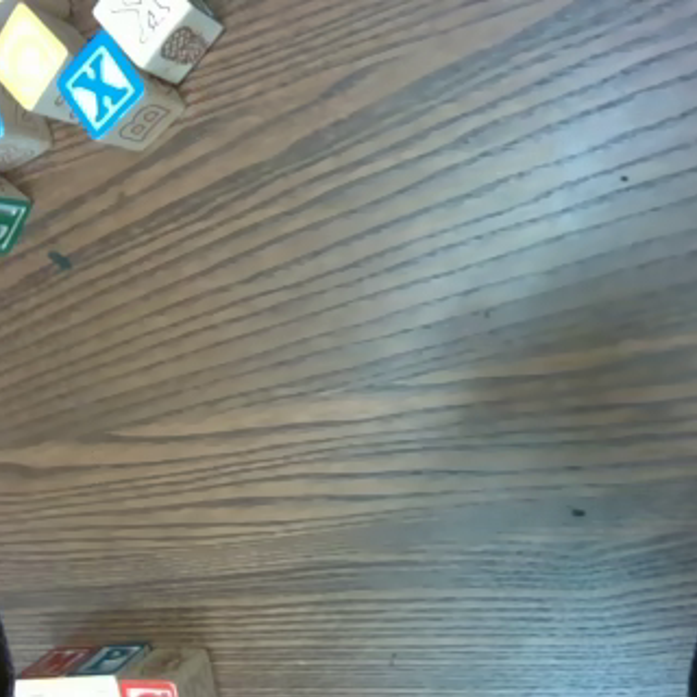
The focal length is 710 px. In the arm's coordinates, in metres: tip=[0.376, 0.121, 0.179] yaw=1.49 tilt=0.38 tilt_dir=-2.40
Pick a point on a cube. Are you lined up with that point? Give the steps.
Cube: pixel (123, 101)
Going straight down, the gripper lands at: (487, 401)
Gap right in the picture ≈ -0.135 m
Gap up in the picture ≈ 0.111 m
Picture right, in the arm's axes = (cos(yaw), sin(yaw)) = (cos(1.49), sin(1.49)) = (0.081, 0.997)
Picture up, in the arm's axes = (-sin(yaw), cos(yaw)) = (-0.997, 0.081)
Move = gap right · picture right + gap up · picture up = -0.135 · (0.081, 0.997) + 0.111 · (-0.997, 0.081) = (-0.122, -0.126) m
Goal = tip + move = (0.376, 0.121) + (-0.122, -0.126) = (0.254, -0.005) m
Length of the move = √((-0.122)² + (-0.126)²) = 0.175 m
Lined up (within 0.02 m)? 0.175 ≥ 0.02, so no
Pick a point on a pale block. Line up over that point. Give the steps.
Pale block: pixel (35, 46)
Going straight down, the gripper lands at: (487, 401)
Gap right in the picture ≈ -0.173 m
Gap up in the picture ≈ 0.134 m
Picture right, in the arm's axes = (cos(yaw), sin(yaw)) = (cos(1.49), sin(1.49)) = (0.081, 0.997)
Picture up, in the arm's axes = (-sin(yaw), cos(yaw)) = (-0.997, 0.081)
Move = gap right · picture right + gap up · picture up = -0.173 · (0.081, 0.997) + 0.134 · (-0.997, 0.081) = (-0.148, -0.162) m
Goal = tip + move = (0.376, 0.121) + (-0.148, -0.162) = (0.228, -0.041) m
Length of the move = √((-0.148)² + (-0.162)²) = 0.219 m
Lined up already (within 0.02 m)? 0.219 ≥ 0.02, so no
